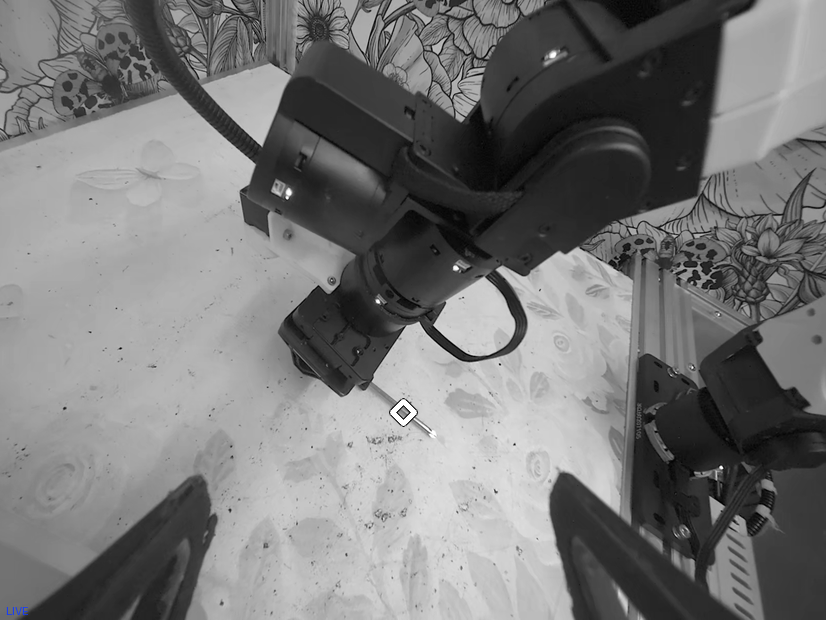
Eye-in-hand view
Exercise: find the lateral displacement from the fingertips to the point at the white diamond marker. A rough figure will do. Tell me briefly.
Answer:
2 cm right, roughly.
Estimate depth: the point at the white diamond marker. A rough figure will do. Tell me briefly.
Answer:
It's roughly 32 cm from the lens.
